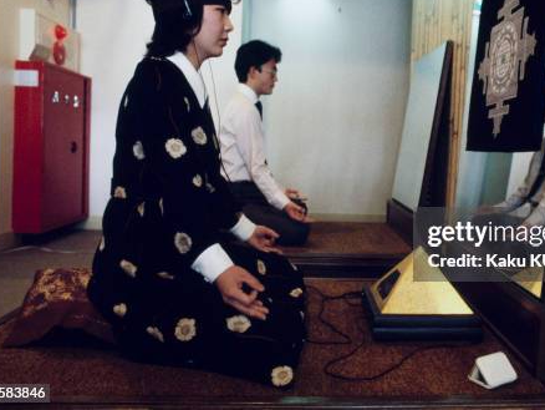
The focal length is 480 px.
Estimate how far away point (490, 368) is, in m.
1.202
